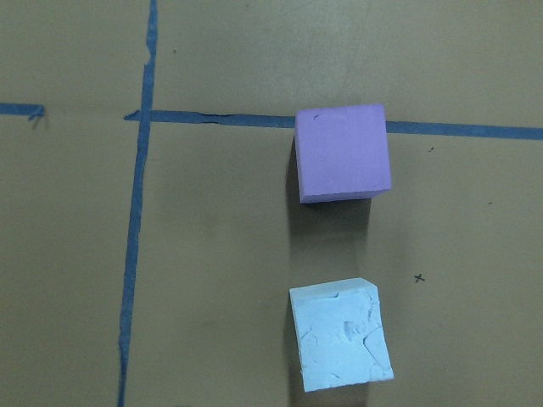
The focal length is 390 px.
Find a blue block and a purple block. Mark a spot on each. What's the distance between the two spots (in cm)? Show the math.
Blue block: pixel (340, 335), depth ≈ 26.0 cm
Purple block: pixel (342, 147), depth ≈ 26.7 cm
Gap in the image plane ≈ 12.5 cm
Depth gap = 26.7 − 26.0 = 0.7 cm
Straight-line distance = √(gap in the image plane² + depth gap²) = √(12.5² + 0.7²) = 12.5 cm
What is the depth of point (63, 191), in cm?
32.9
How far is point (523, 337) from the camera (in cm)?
31.2
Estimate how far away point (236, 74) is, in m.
0.34
